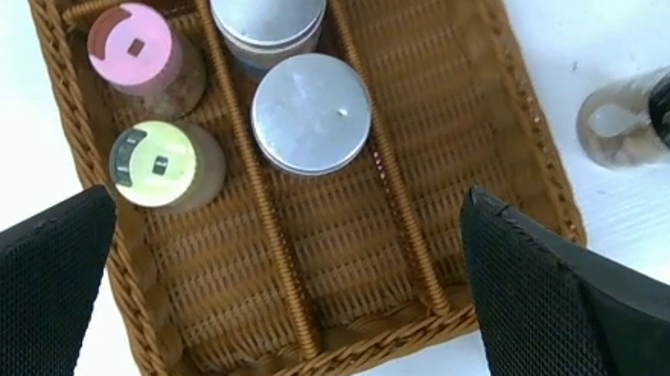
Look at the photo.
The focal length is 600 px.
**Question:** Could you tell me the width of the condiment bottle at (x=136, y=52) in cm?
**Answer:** 4.4 centimetres.

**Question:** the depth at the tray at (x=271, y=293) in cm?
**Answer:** 42.4 centimetres.

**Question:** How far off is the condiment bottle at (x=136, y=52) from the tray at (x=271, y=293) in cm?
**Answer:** 19.7 centimetres.

